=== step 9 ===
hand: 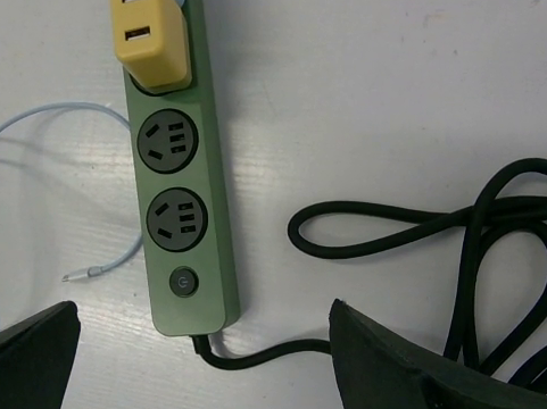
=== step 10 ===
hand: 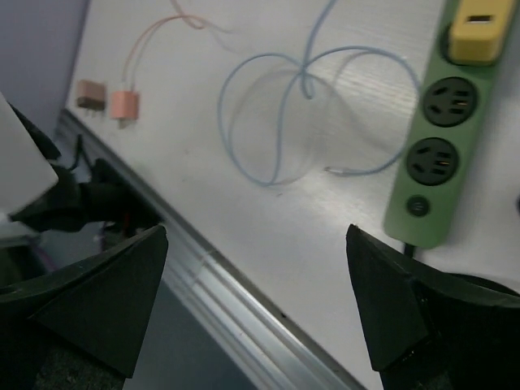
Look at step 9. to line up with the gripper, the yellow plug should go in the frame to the right.
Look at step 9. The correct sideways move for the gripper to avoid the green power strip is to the right.
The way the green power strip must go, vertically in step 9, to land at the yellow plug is up.
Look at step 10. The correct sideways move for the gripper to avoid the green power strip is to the left.
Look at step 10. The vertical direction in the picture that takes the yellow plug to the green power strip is down.
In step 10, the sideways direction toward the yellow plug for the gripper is right.
